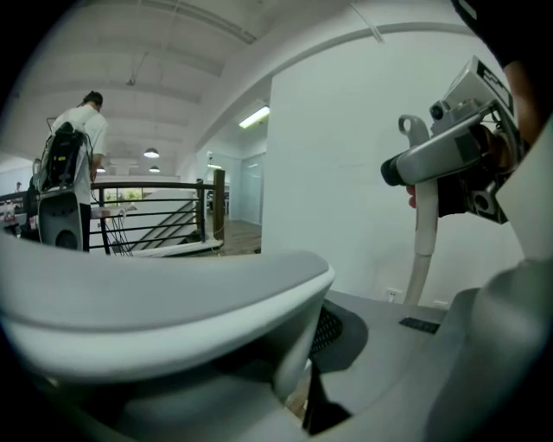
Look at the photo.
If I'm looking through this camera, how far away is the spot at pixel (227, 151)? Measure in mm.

The distance between the lens and the spot at pixel (227, 151) is 4056 mm.

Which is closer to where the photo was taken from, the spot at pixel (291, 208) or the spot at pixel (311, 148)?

Between the spot at pixel (291, 208) and the spot at pixel (311, 148), the one that comes first in depth is the spot at pixel (311, 148).

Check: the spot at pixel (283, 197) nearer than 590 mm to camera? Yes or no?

No.

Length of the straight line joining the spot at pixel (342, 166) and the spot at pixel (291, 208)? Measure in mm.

Measured point to point, the spot at pixel (342, 166) and the spot at pixel (291, 208) are 435 mm apart.

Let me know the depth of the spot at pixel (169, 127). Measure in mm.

The distance between the lens and the spot at pixel (169, 127) is 3234 mm.

